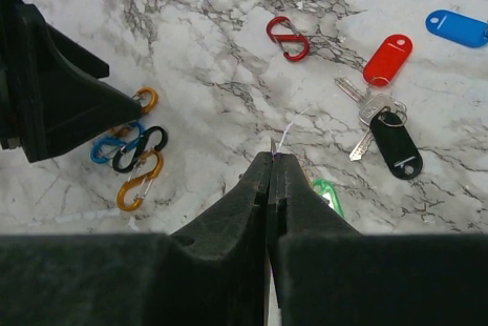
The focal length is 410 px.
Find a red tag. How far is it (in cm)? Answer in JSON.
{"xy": [386, 62], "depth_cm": 30.3}
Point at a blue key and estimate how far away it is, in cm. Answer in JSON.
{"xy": [465, 31], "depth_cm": 29.7}
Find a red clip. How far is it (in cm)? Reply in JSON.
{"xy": [281, 20], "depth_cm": 35.1}
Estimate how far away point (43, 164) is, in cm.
36.6
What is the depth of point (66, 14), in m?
0.453
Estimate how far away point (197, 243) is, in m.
0.070
